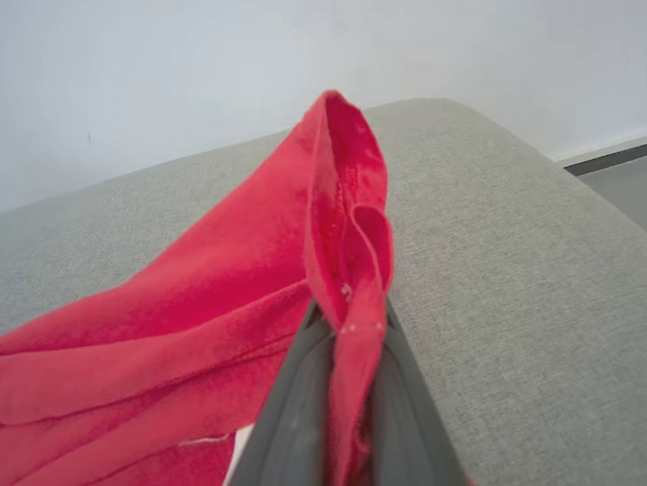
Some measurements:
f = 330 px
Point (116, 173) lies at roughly 54 centimetres from the camera.
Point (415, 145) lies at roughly 29 centimetres from the camera.
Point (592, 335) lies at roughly 14 centimetres from the camera.
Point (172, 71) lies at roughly 46 centimetres from the camera.
